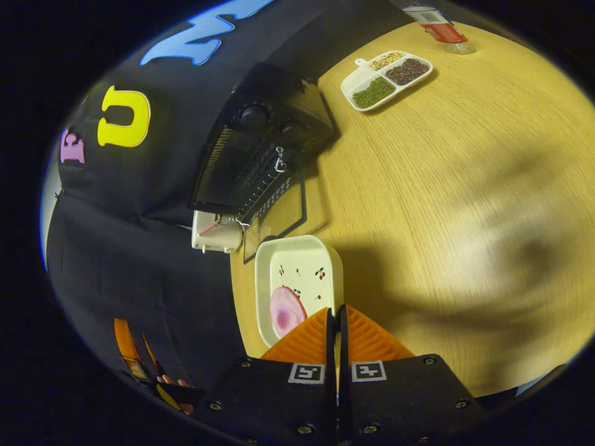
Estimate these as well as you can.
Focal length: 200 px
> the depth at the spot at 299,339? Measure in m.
Maybe 0.096 m.
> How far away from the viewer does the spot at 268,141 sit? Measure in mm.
It's roughly 302 mm from the lens.
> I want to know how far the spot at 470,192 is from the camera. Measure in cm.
Maybe 13.1 cm.
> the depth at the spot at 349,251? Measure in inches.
Approximately 10.3 in.
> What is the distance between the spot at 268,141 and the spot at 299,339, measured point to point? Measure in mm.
Approximately 310 mm.
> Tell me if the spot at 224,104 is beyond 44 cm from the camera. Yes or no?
No.
